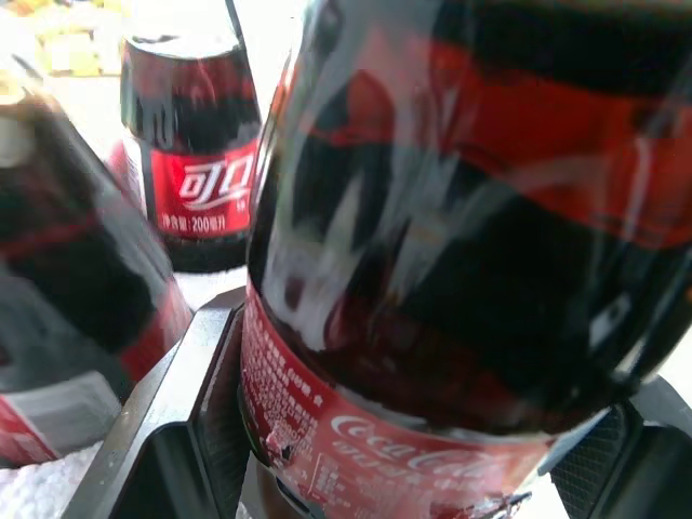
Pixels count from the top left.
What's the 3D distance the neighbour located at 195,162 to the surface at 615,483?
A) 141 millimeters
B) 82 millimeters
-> A
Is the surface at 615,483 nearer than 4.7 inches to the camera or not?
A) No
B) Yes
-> B
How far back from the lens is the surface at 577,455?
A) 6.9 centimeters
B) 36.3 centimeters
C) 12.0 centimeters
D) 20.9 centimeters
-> A
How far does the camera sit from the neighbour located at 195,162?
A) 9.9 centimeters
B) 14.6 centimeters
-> B
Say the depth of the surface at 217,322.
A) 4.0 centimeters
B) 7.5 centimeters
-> B
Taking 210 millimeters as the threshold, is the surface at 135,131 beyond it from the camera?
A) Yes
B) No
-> B
